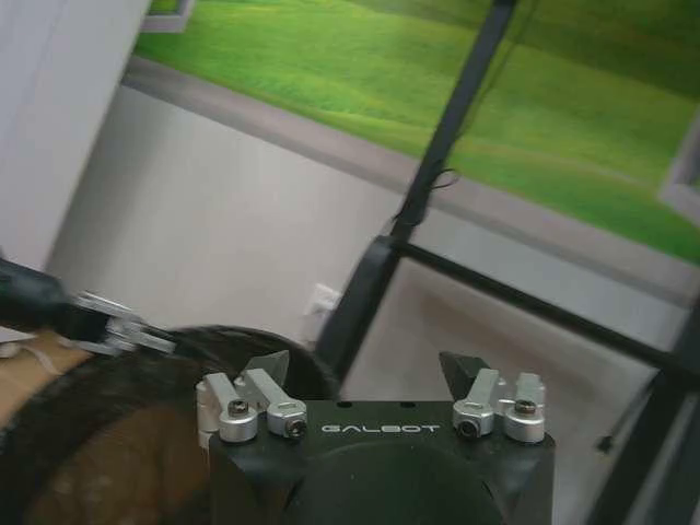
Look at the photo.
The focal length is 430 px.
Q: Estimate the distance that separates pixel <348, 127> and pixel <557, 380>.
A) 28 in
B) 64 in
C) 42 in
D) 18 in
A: A)
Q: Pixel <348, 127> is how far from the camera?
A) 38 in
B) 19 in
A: A)
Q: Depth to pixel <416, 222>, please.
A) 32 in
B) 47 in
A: A)
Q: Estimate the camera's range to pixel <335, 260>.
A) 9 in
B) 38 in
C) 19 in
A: B)
